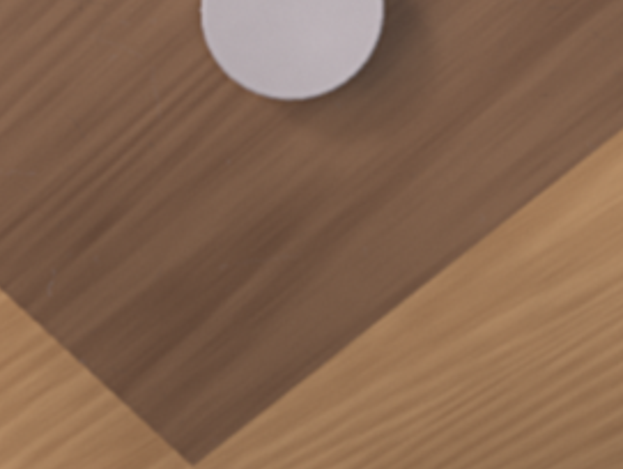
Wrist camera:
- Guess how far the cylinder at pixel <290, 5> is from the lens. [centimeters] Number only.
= 34.5
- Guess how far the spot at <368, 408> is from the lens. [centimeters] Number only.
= 43.2
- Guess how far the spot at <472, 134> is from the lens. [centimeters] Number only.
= 39.0
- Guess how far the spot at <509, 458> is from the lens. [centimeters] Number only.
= 44.5
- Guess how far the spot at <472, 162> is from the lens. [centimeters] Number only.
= 39.4
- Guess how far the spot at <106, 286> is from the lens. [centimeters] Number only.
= 40.3
